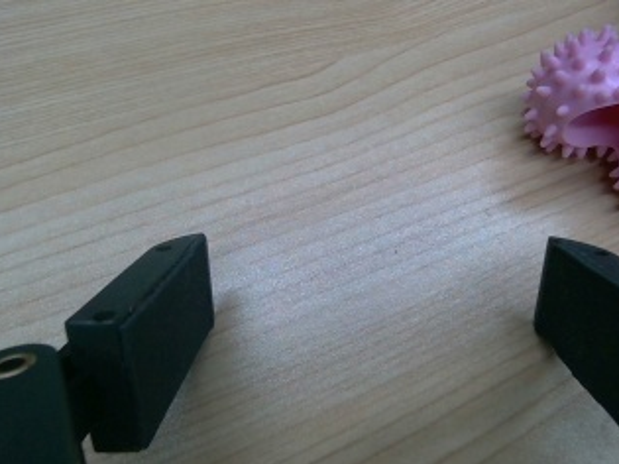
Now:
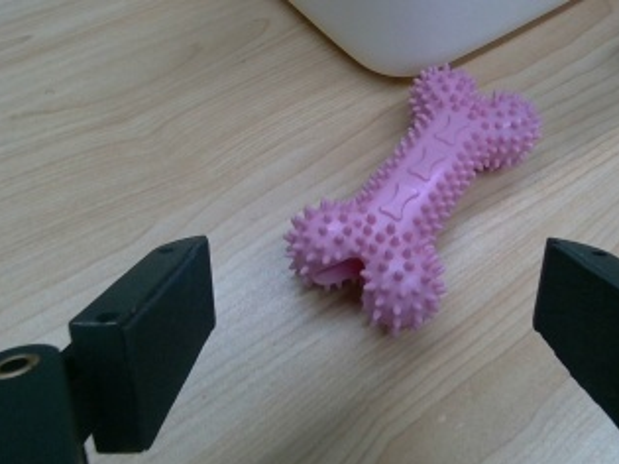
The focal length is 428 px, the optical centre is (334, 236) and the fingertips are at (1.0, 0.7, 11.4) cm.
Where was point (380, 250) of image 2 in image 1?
out of view
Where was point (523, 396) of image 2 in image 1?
out of view
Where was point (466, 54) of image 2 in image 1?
out of view
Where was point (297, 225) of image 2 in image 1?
[548, 61]
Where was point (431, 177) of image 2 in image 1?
out of view
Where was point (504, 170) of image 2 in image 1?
out of view
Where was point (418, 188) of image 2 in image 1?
out of view
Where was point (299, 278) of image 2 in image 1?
[526, 140]
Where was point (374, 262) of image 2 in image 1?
out of view
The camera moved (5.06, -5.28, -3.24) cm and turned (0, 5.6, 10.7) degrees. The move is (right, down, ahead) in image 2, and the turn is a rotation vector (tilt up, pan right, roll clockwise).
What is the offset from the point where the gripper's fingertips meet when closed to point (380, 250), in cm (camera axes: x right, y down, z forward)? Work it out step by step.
In image 1: out of view, so can't triangulate
Depth by eye ≈ 14.0 cm
Right of the camera = (x - centre x) * depth / focal length = (380 - 334) * 14.0 / 428 = 1.5 cm
Down from the camera = (y - centre y) * depth / focal length = (250 - 236) * 14.0 / 428 = 0.5 cm
Offset = (right, down, depth) - fingertips = (1.5, 0.5, 14.0) - (1.0, 0.7, 11.4) = (0.5, -0.2, 2.6) cm
Would closing now pinch that exact spot? no
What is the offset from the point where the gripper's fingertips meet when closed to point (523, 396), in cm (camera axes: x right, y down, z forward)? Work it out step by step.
In image 1: out of view, so can't triangulate
Depth by eye ≈ 14.5 cm
Right of the camera = (x - centre x) * depth / focal length = (523 - 334) * 14.5 / 428 = 6.4 cm
Down from the camera = (y - centre y) * depth / focal length = (396 - 236) * 14.5 / 428 = 5.4 cm
Offset = (right, down, depth) - fingertips = (6.4, 5.4, 14.5) - (1.0, 0.7, 11.4) = (5.4, 4.7, 3.1) cm
Would closing now pinch that exact spot? no
